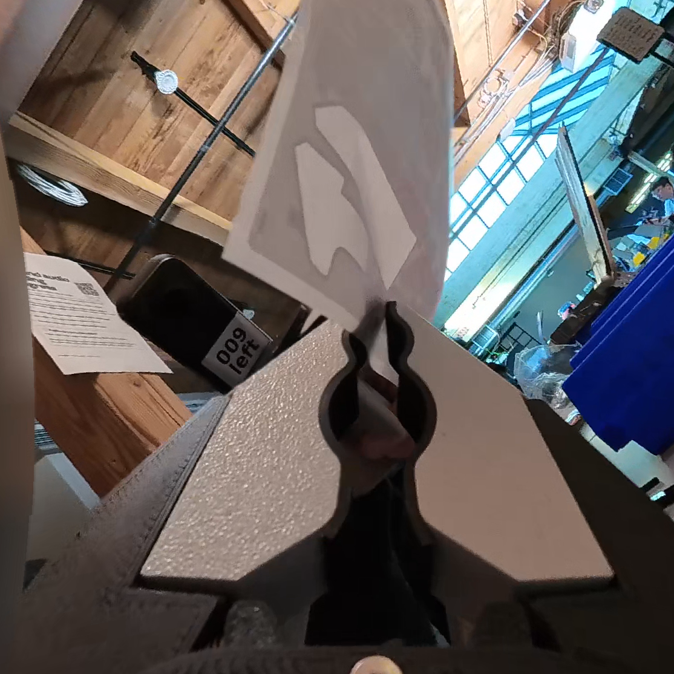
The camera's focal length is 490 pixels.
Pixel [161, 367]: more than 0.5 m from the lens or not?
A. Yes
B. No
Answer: A. Yes
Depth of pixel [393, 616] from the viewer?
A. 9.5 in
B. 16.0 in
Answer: A. 9.5 in
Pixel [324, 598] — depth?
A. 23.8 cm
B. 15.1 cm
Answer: A. 23.8 cm
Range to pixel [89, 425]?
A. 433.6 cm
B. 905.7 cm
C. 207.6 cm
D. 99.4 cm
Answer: D. 99.4 cm
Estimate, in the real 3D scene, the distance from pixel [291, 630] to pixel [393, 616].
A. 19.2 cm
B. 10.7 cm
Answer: A. 19.2 cm
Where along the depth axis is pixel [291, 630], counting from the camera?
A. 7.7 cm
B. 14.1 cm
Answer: A. 7.7 cm
